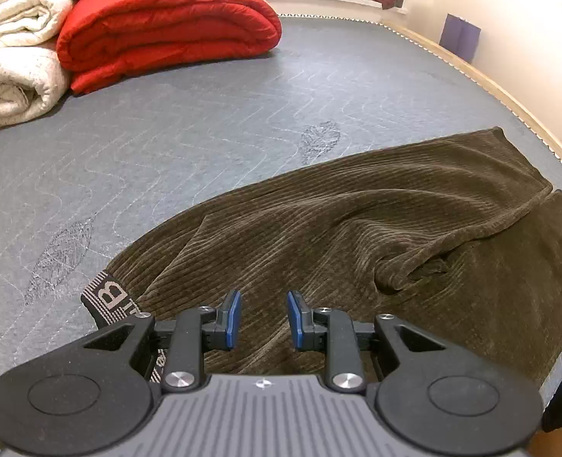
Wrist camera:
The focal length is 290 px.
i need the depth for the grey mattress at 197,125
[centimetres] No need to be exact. About 50 centimeters
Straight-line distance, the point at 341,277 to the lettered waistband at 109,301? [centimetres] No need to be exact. About 25 centimeters
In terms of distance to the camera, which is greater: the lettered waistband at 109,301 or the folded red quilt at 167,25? The folded red quilt
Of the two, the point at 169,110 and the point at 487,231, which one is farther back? The point at 169,110
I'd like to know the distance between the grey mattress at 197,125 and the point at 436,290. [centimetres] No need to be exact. About 48 centimeters
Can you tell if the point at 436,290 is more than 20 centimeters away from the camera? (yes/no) Yes
